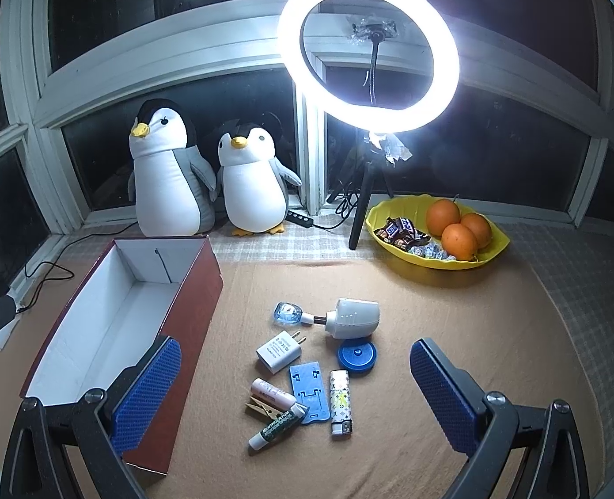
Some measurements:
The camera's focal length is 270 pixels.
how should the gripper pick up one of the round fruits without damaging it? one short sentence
Close slowly around its middle with light force so the skin doesn't bruise.
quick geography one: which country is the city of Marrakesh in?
Morocco
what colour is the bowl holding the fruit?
Yellow
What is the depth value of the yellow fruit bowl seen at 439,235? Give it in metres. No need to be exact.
Maybe 0.50m.
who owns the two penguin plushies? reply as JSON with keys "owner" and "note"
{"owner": null, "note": "can't tell who owns the penguins from a photo"}
